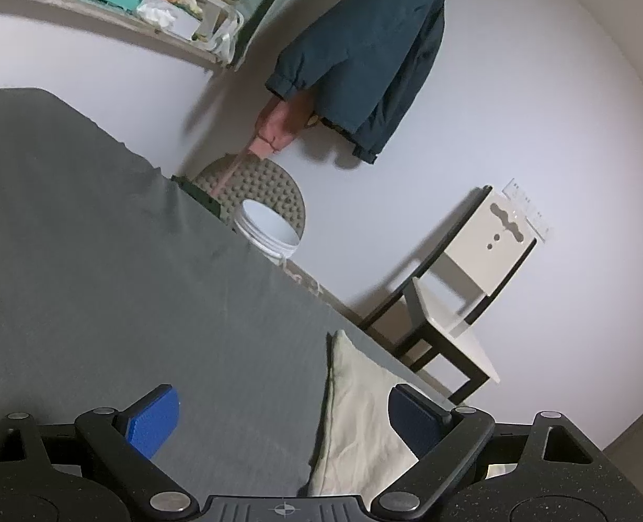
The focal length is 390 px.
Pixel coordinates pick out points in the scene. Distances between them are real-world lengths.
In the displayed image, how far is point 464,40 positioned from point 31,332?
1.644m

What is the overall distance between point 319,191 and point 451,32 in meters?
0.874

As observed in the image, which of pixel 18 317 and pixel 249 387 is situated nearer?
pixel 18 317

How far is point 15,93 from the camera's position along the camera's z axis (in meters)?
0.400

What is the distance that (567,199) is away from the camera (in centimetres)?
150.0

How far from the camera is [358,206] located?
158.1 centimetres

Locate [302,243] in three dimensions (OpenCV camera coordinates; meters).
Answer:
(-0.080, -0.074, 1.648)

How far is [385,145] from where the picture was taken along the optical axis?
1.405 m

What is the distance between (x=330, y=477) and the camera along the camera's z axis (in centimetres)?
30.5

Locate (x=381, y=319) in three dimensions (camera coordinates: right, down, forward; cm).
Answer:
(25.9, 24.7, 164.7)

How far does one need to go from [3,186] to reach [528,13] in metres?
1.816

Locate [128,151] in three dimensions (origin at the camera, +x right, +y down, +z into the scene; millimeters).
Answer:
(-281, -168, 515)

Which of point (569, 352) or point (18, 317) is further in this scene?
point (569, 352)

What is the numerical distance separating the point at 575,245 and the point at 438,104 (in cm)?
91.2

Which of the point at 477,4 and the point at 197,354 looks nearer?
the point at 197,354

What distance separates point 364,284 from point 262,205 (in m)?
0.578

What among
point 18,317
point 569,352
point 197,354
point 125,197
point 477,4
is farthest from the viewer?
point 569,352

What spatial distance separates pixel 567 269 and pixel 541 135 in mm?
632

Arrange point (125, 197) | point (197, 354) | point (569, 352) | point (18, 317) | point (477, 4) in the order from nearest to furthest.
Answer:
point (18, 317)
point (197, 354)
point (125, 197)
point (477, 4)
point (569, 352)

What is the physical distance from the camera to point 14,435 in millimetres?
67

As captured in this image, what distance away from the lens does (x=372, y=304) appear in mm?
1712

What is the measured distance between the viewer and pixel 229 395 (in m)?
0.303

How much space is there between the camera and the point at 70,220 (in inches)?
12.42
